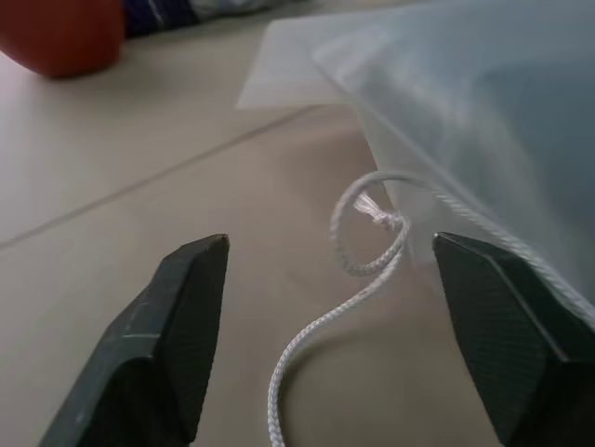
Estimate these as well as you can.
Along the viewing axis, the spot at (110, 71) lies beyond the spot at (203, 275) by 182 mm.
The spot at (324, 397) has a depth from the camera of 106 mm.
The z-distance from the camera to the spot at (33, 61) is 240 mm.
Measured from the camera, the farther of the spot at (205, 149) and the spot at (229, 403) is the spot at (205, 149).
